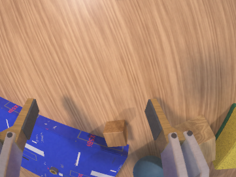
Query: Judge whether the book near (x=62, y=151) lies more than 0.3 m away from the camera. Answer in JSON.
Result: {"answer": false}
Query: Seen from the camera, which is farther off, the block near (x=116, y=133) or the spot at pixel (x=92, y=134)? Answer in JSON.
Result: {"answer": "spot at pixel (x=92, y=134)"}
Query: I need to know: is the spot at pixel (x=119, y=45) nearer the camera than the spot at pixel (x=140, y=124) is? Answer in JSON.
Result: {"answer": true}
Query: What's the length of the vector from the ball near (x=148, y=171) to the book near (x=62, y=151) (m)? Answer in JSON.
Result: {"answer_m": 0.113}
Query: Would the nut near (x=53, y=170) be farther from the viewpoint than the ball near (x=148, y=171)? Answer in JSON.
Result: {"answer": true}
